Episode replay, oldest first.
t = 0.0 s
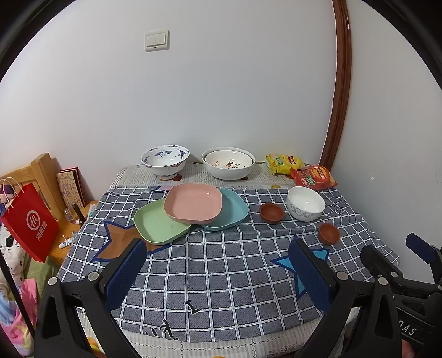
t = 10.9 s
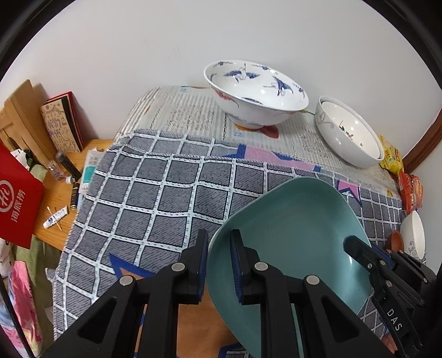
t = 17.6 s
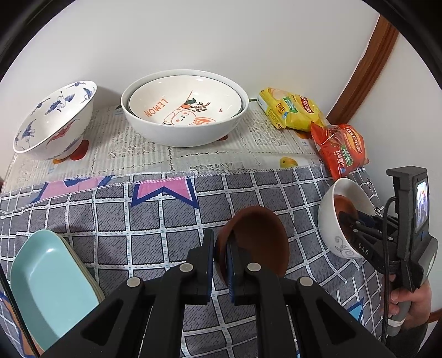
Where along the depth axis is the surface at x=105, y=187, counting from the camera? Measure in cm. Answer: I'd say 17.4 cm.
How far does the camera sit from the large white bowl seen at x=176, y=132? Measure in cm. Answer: Estimated at 18.2 cm.
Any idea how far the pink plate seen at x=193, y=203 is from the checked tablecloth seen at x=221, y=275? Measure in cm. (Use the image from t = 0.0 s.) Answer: roughly 20.6 cm
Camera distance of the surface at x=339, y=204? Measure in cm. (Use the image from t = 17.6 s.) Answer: Estimated at 21.1 cm.
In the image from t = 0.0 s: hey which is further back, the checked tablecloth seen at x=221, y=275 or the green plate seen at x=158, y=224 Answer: It's the green plate.
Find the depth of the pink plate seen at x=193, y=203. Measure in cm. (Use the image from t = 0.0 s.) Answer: Roughly 45.1 cm from the viewpoint.
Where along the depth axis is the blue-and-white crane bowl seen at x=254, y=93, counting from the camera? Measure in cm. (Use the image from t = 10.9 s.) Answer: It's roughly 30.2 cm from the lens.
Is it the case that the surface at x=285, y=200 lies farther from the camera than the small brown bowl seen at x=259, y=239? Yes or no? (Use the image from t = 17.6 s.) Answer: Yes.
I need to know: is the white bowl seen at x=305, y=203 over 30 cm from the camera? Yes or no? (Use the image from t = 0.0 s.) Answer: Yes.
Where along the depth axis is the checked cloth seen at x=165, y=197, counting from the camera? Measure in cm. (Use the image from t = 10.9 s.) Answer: Its depth is about 19.0 cm.
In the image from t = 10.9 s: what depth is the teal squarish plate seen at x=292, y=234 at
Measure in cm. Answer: Roughly 13.7 cm from the viewpoint.
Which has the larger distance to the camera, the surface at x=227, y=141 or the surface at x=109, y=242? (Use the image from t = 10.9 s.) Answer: The surface at x=227, y=141 is farther.
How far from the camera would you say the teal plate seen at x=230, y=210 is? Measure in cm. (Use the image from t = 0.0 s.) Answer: Approximately 47.7 cm.
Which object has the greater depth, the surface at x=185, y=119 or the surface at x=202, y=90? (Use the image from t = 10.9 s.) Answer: My answer is the surface at x=202, y=90.
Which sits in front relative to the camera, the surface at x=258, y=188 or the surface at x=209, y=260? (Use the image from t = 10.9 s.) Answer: The surface at x=209, y=260 is in front.
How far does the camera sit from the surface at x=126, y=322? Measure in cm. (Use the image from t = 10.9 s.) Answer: Maybe 4.4 cm.
